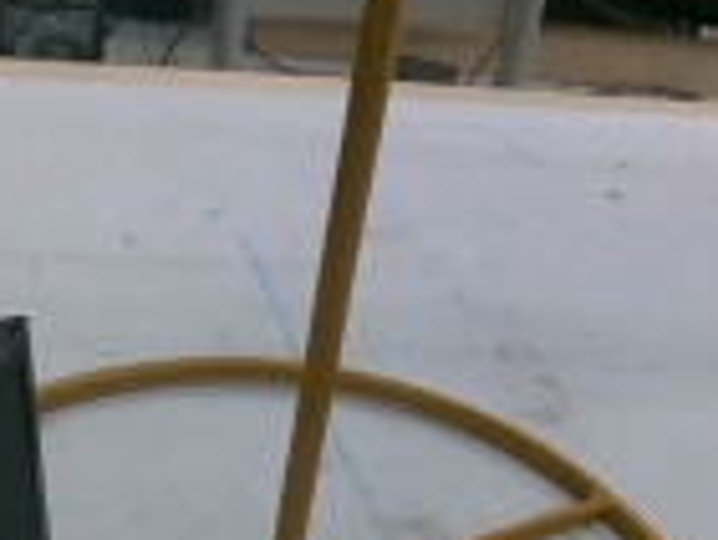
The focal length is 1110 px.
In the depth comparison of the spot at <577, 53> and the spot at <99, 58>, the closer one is the spot at <99, 58>.
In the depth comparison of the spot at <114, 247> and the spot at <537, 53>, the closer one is the spot at <114, 247>.
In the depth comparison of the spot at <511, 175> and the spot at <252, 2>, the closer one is the spot at <511, 175>.
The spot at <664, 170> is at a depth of 0.44 meters.
